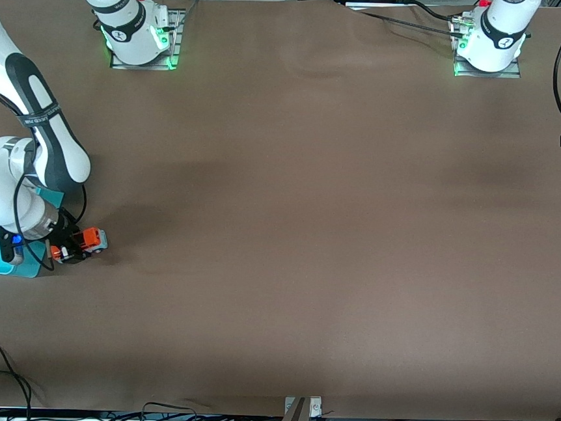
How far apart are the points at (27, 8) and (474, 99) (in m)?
1.39
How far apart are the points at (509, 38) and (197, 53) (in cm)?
87.8
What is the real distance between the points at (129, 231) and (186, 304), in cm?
24.6
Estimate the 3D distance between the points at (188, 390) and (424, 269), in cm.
62.9
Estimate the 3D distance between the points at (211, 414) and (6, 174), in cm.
65.0
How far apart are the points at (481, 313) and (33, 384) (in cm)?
106.2
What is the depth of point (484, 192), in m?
1.12
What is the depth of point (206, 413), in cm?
96.4
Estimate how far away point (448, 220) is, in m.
1.10
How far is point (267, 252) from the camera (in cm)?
107.3
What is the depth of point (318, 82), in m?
1.22
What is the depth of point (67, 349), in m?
1.00
